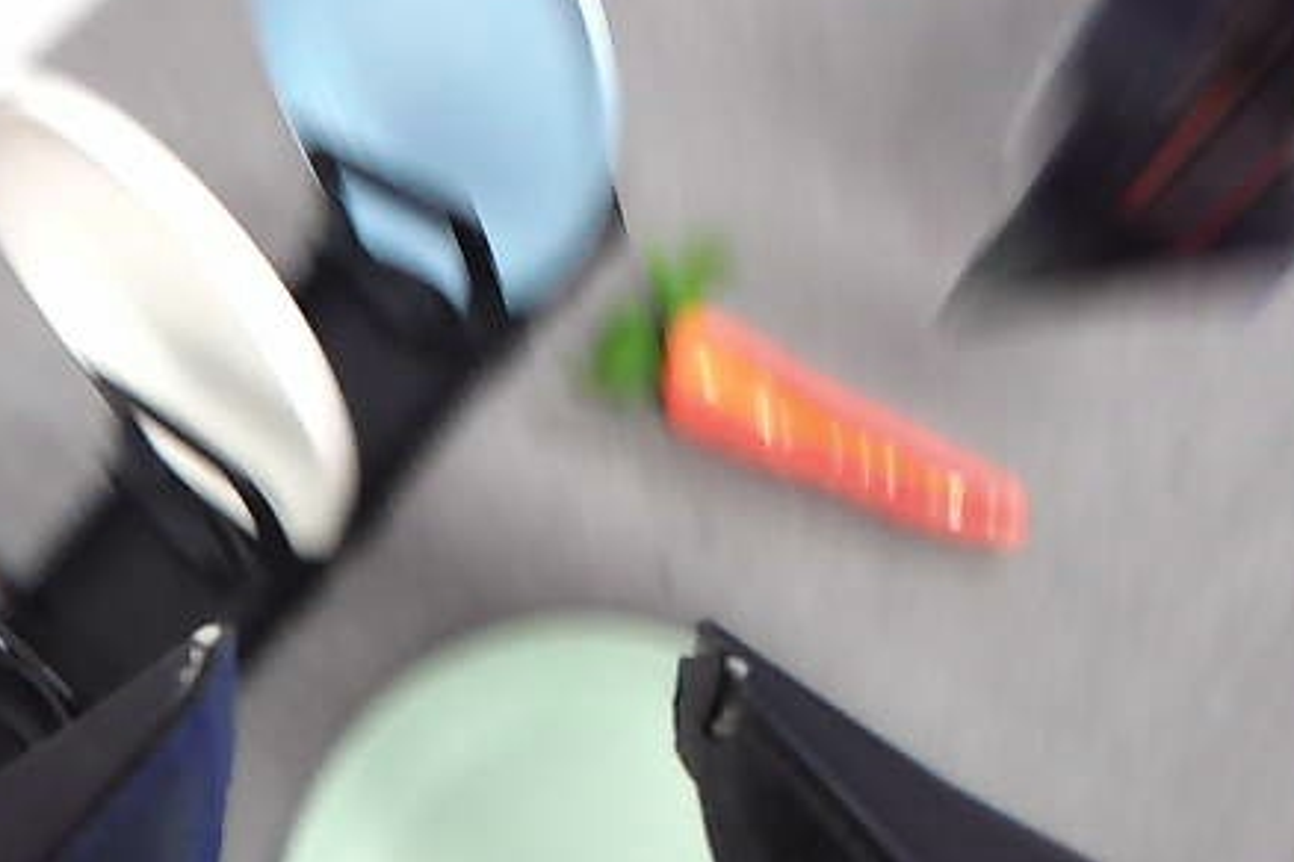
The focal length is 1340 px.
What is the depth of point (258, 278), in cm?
42.6
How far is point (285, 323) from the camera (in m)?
0.435
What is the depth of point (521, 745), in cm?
49.8
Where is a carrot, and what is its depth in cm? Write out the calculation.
Location: (740, 397)
Opposite edges: (637, 307), (986, 544)
Span in the image = sqrt((986 - 637)^2 + (544 - 307)^2) = 422 px
True span: about 16.7 cm
Distance from the camera = focal length * true span / span in the image = 1340 * 16.7 / 422 = 53.0 cm
